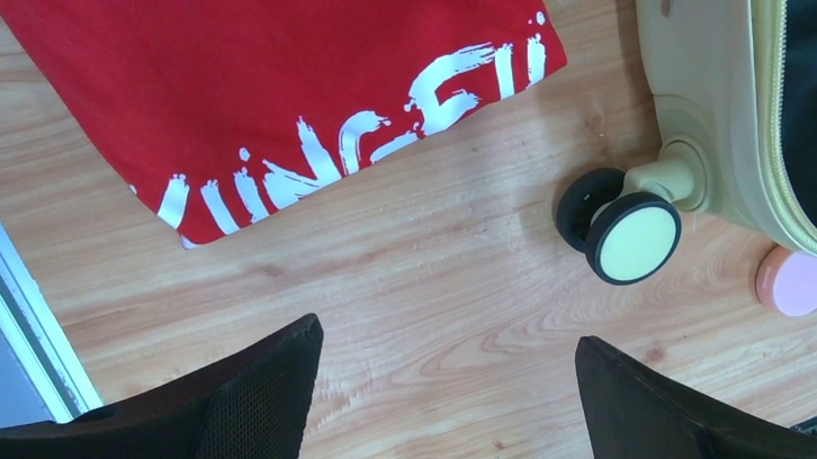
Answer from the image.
The red garment @ (240, 98) is how far from the camera? (in inches) Just the number. -> 9.1
Which way is the red garment @ (240, 98) from the fingertips, left or right, and how far? (in inches) Just the number. Use signs: + is right. -> -4.0
